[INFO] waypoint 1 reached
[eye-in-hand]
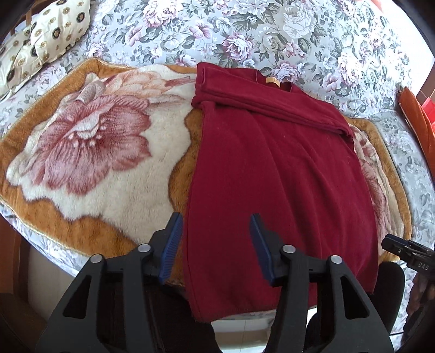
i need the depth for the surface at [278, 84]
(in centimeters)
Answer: 38.8
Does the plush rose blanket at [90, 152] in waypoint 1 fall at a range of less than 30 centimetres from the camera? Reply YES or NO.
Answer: YES.
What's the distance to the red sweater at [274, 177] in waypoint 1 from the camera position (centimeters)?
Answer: 20.5
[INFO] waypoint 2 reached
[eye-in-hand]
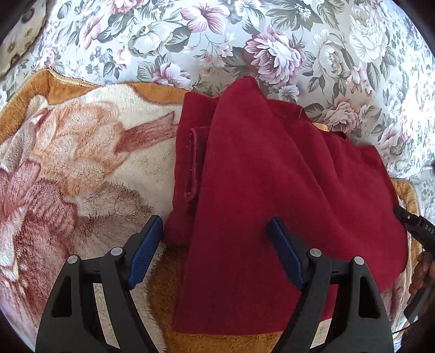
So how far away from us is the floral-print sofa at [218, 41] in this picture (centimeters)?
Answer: 16.6
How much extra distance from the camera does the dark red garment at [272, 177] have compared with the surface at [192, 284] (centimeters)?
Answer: 3.2
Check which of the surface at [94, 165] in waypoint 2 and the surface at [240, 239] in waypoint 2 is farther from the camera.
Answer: surface at [94, 165] in waypoint 2
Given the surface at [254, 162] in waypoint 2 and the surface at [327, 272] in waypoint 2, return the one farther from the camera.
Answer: surface at [254, 162] in waypoint 2
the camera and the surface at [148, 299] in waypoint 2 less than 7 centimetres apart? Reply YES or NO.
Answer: NO.
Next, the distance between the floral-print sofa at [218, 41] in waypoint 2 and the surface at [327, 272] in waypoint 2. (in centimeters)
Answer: 25.3
